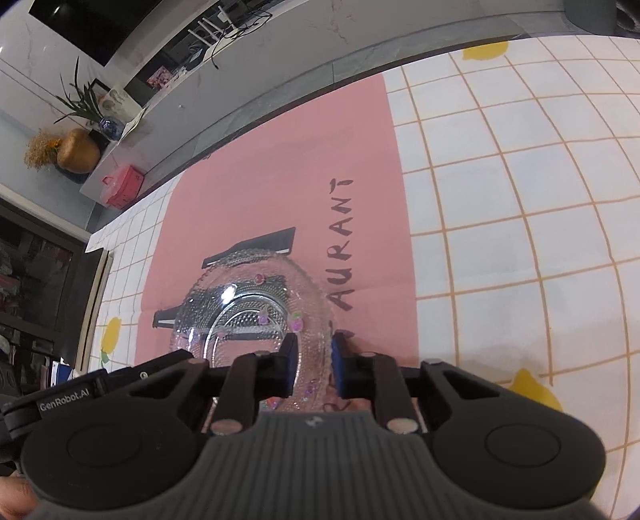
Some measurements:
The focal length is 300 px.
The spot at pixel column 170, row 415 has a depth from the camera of 5.6 cm.
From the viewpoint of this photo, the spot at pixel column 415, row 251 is 16.6 cm away.
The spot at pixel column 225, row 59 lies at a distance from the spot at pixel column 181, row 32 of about 39.3 cm.
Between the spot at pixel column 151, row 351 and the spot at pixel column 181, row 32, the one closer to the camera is the spot at pixel column 151, row 351.
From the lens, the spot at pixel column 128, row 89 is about 129.7 cm away.
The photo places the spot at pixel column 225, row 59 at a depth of 100.5 cm.
